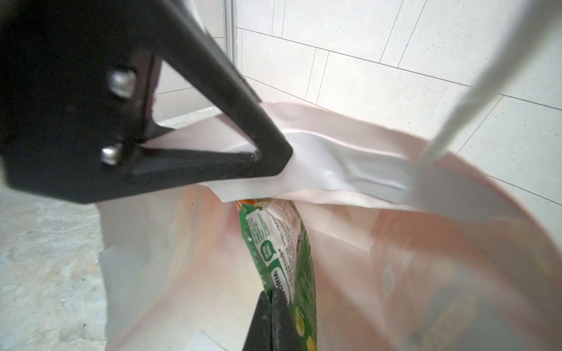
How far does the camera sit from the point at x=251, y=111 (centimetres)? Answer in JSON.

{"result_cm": 6.8}

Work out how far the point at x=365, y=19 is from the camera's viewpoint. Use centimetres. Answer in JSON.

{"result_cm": 40.8}

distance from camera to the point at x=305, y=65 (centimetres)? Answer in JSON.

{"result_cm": 53.6}

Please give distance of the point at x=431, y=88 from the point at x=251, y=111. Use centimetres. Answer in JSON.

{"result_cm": 47.3}

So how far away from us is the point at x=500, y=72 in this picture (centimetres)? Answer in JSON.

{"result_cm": 32.2}

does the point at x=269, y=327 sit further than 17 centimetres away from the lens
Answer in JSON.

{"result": false}

